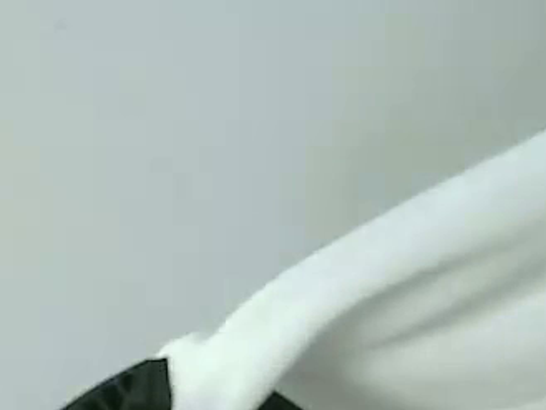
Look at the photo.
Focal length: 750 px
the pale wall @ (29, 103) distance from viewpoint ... 49.6 centimeters
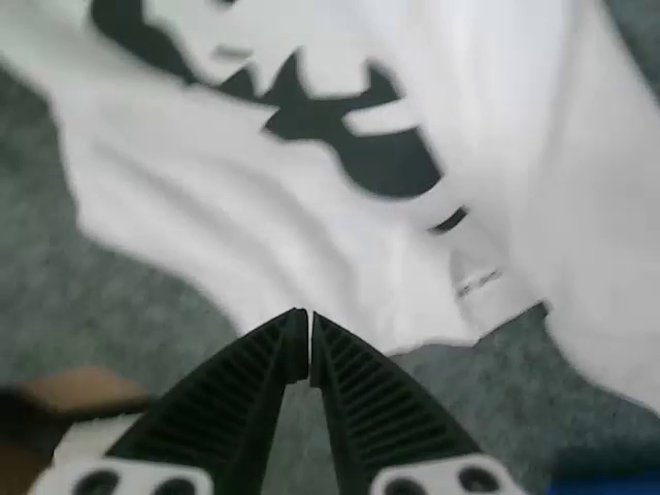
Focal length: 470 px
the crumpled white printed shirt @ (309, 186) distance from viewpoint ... 17.5 centimeters
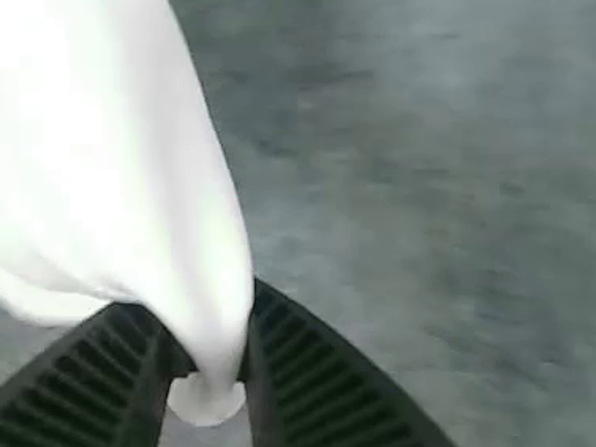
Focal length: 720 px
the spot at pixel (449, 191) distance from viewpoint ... 30.5 centimeters
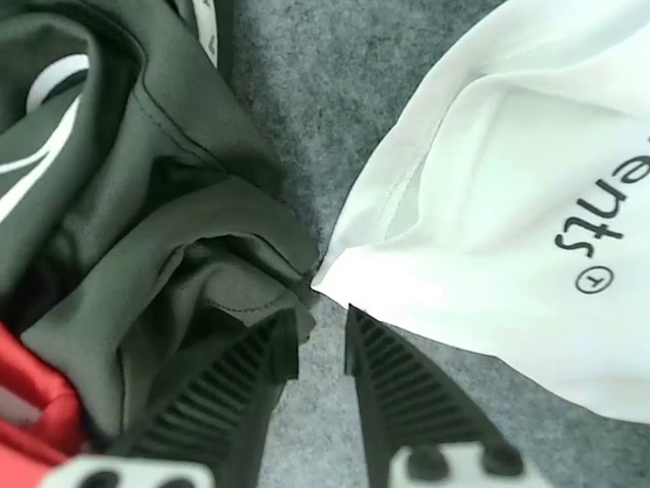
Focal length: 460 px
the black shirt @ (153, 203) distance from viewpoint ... 12.4 centimeters
